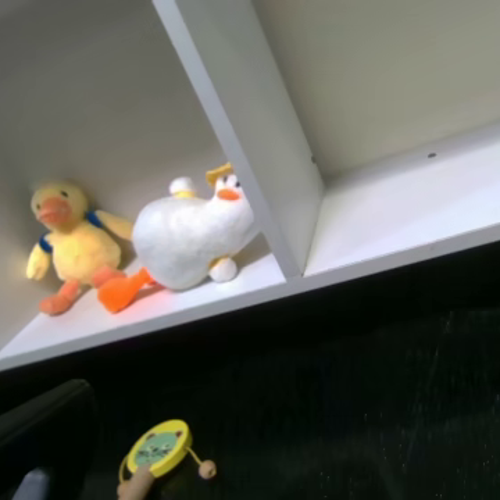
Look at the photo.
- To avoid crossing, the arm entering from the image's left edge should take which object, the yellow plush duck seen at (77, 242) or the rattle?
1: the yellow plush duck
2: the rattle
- 1: the yellow plush duck
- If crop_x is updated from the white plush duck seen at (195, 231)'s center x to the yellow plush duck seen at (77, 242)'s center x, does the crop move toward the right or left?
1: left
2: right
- 1: left
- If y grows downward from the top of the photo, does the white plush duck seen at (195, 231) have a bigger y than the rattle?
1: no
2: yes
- 1: no
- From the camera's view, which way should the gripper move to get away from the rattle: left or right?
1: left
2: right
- 2: right
